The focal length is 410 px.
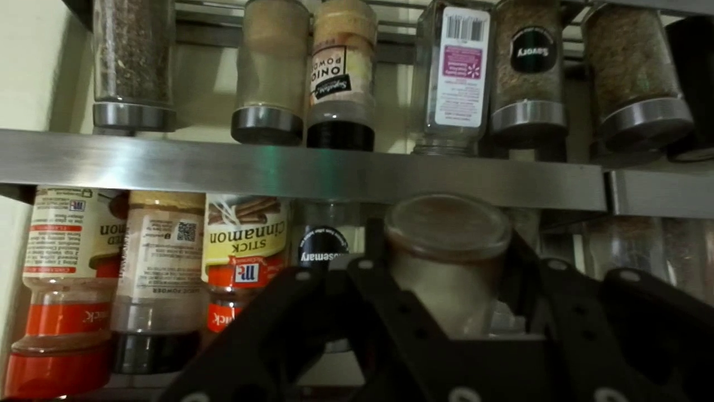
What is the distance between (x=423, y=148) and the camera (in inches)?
10.26

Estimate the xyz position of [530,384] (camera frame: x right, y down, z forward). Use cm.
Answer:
(3.5, 3.7, 8.3)

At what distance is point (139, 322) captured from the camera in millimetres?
204

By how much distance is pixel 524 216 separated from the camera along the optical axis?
0.226m

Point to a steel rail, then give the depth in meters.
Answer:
[301,171], 0.195 meters

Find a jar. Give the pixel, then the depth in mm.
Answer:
(446, 296), 142 mm

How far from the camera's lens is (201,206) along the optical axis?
0.227 m

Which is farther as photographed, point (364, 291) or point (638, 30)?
point (638, 30)

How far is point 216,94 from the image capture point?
283 millimetres

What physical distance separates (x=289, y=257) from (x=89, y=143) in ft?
0.363

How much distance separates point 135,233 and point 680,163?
36.0cm

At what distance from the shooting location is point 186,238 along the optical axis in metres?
0.219

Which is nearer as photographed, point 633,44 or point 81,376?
point 81,376

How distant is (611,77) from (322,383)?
0.254m

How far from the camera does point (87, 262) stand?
0.208 meters

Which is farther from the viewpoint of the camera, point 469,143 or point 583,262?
point 583,262

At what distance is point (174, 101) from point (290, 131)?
9.4 cm

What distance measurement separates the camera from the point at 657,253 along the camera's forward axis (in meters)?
0.238

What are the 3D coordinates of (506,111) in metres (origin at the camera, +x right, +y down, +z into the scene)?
(0.086, -0.053, 0.238)
